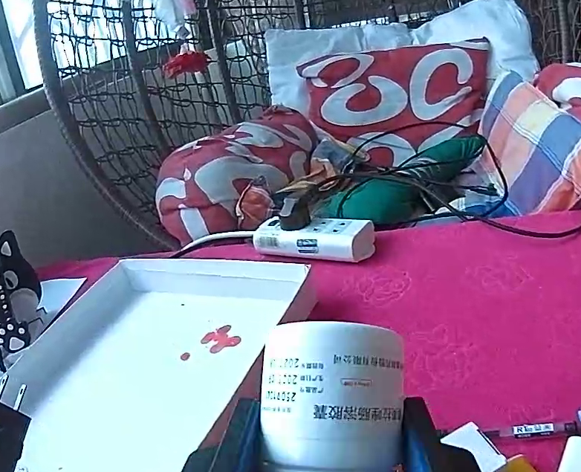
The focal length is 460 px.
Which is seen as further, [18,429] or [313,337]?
[18,429]

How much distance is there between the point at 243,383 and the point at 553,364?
8.63 inches

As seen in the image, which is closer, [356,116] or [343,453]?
[343,453]

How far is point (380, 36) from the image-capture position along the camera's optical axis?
0.951 m

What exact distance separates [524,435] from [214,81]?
34.76 inches

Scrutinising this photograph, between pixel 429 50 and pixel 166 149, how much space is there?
21.14 inches

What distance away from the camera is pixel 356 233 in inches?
17.92

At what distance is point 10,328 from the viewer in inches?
17.44

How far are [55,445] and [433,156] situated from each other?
646 millimetres

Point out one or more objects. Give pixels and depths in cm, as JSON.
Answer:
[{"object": "white bottle", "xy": [331, 442], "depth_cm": 9.1}]

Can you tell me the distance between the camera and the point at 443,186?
626mm

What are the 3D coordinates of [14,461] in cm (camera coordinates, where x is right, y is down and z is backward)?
(-14.6, 11.0, -18.4)

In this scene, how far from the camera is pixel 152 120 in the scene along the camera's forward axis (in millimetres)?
784

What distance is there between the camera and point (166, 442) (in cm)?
30.9

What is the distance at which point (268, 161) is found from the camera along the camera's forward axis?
0.697 metres

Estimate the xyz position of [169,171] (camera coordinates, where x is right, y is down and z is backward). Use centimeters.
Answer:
(-17.6, -9.6, -64.7)

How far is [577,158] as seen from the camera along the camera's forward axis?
41.6 centimetres

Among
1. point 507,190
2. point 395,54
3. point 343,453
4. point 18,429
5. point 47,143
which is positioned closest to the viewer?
point 343,453
